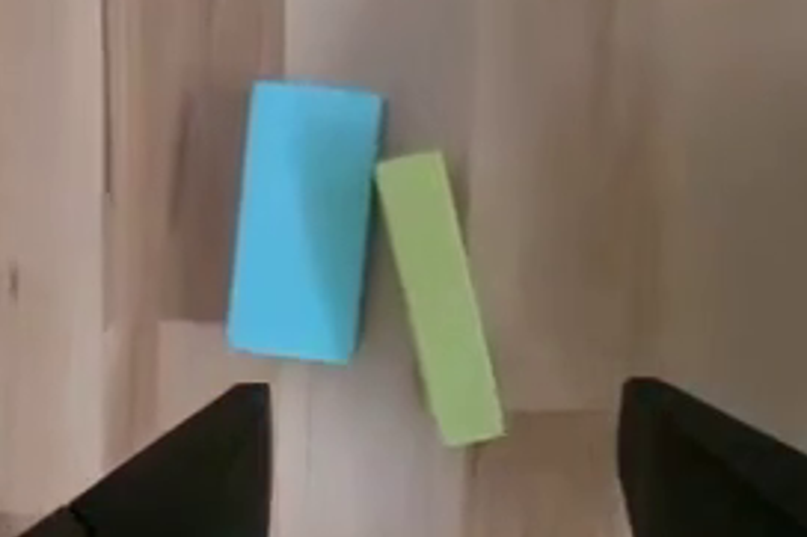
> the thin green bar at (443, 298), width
1.5 cm
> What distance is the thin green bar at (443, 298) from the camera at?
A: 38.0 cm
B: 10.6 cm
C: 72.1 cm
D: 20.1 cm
D: 20.1 cm
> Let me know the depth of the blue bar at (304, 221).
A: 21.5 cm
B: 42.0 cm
A: 21.5 cm
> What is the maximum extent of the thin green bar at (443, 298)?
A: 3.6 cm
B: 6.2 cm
B: 6.2 cm
